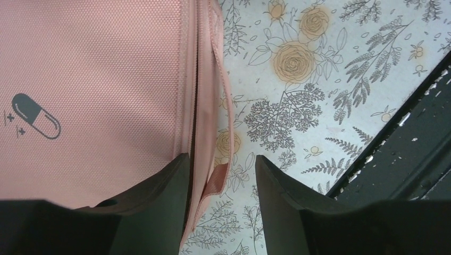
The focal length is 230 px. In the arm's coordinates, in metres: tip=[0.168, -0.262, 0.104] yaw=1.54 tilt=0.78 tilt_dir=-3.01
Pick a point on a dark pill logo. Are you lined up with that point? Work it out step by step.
Dark pill logo: pixel (28, 110)
Going straight down, the gripper lands at: (238, 138)
Error right in the image ≈ -0.134 m
Error up in the image ≈ 0.030 m
Image right, in the arm's axes = (cos(yaw), sin(yaw)) = (cos(1.54), sin(1.54)) = (0.031, 1.000)
Image up, in the arm's axes = (-sin(yaw), cos(yaw)) = (-1.000, 0.031)
Move = error right · image right + error up · image up = -0.134 · (0.031, 1.000) + 0.030 · (-1.000, 0.031) = (-0.034, -0.133) m
New position = tip + move = (0.168, -0.262) + (-0.034, -0.133) = (0.134, -0.395) m
Distance to move = √((-0.034)² + (-0.133)²) = 0.137 m
Lined up (within 0.02 m)? 0.137 ≥ 0.02, so no
